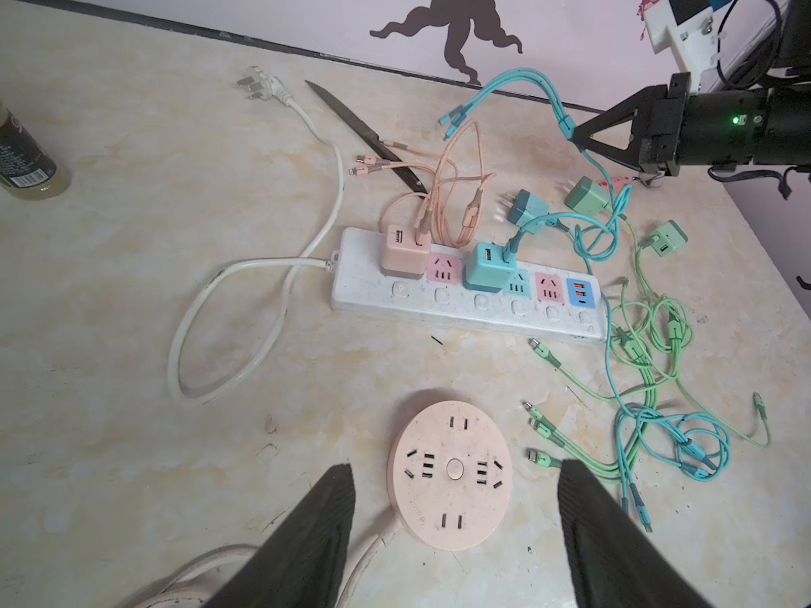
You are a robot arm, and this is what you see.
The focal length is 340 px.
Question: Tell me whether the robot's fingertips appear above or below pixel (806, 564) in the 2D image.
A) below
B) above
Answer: B

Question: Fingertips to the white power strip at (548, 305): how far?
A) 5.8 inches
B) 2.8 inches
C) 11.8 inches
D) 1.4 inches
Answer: C

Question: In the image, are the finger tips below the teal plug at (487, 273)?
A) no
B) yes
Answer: B

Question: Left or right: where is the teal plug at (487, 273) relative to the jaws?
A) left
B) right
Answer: B

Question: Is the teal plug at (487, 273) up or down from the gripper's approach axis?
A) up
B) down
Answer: B

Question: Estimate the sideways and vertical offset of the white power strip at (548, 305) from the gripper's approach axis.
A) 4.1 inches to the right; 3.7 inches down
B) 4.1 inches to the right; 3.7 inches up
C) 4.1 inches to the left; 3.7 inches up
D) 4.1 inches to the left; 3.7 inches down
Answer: A

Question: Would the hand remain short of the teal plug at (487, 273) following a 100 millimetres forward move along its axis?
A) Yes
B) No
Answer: A

